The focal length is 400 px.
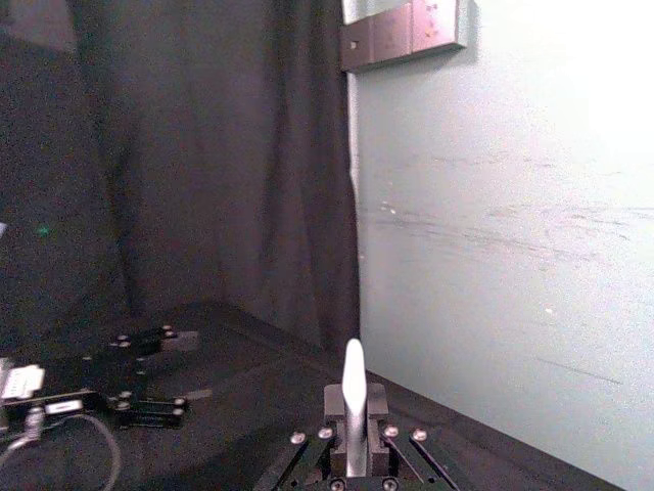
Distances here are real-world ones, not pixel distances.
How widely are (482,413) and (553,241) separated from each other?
371 millimetres

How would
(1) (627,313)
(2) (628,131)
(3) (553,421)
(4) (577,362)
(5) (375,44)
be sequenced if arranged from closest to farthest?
(2) (628,131)
(1) (627,313)
(4) (577,362)
(3) (553,421)
(5) (375,44)

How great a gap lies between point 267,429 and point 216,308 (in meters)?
0.415

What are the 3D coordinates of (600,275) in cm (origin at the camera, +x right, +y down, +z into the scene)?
(41.5, 4.5, 60.4)

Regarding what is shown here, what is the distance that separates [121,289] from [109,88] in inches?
14.42

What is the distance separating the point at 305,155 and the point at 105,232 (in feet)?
1.381

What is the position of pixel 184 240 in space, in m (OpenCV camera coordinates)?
(-0.290, -0.011, 0.822)

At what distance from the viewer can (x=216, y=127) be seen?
2.608 feet

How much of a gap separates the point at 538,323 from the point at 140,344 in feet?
2.027

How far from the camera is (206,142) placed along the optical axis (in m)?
0.794

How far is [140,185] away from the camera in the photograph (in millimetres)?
751

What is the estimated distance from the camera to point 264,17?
78.5 cm

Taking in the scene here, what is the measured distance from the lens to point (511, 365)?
72.8 centimetres

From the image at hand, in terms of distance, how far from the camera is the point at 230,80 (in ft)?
2.579

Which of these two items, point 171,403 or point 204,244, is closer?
point 171,403

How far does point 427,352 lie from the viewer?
2.813 ft

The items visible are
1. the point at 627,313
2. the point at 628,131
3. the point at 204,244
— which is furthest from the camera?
the point at 204,244

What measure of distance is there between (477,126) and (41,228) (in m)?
0.765

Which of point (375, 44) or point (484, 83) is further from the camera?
point (375, 44)

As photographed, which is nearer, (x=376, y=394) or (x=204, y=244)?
(x=376, y=394)

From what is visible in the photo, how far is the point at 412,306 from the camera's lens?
0.866m

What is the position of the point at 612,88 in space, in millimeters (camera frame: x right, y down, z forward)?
(399, -219, 555)

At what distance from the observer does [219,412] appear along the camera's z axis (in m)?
0.482
